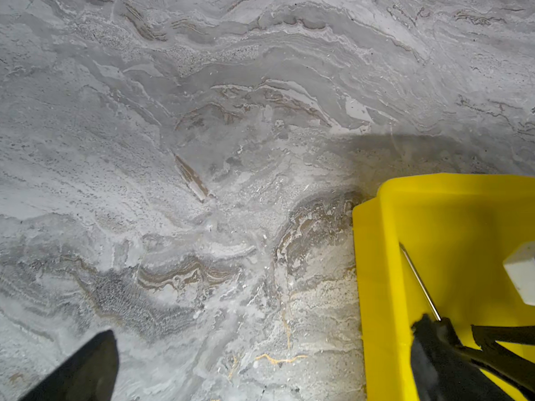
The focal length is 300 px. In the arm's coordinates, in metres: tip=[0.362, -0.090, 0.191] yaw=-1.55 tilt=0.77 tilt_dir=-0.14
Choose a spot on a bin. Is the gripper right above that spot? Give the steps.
Bin: pixel (379, 298)
Going straight down, the gripper lands at: (237, 305)
Error right in the image ≈ 0.106 m
Error up in the image ≈ 0.007 m
Image right, in the arm's axes = (cos(yaw), sin(yaw)) = (cos(-1.55), sin(-1.55)) = (0.021, -1.000)
Image up, in the arm's axes = (-sin(yaw), cos(yaw)) = (1.000, 0.021)
Move = error right × image right + error up × image up = 0.106 × (0.021, -1.000) + 0.007 × (1.000, 0.021) = (0.009, -0.106) m
Target = tip + move = (0.362, -0.090) + (0.009, -0.106) = (0.371, -0.196) m
Length of the move = √(0.009² + (-0.106)²) = 0.106 m
Lined up (within 0.02 m)? 0.106 ≥ 0.02, so no
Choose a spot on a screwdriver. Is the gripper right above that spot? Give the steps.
Screwdriver: pixel (419, 281)
Going straight down, the gripper lands at: (237, 305)
Error right in the image ≈ 0.172 m
Error up in the image ≈ 0.017 m
Image right, in the arm's axes = (cos(yaw), sin(yaw)) = (cos(-1.55), sin(-1.55)) = (0.021, -1.000)
Image up, in the arm's axes = (-sin(yaw), cos(yaw)) = (1.000, 0.021)
Move = error right × image right + error up × image up = 0.172 × (0.021, -1.000) + 0.017 × (1.000, 0.021) = (0.021, -0.172) m
Target = tip + move = (0.362, -0.090) + (0.021, -0.172) = (0.383, -0.262) m
Length of the move = √(0.021² + (-0.172)²) = 0.173 m
Lined up (within 0.02 m)? 0.173 ≥ 0.02, so no
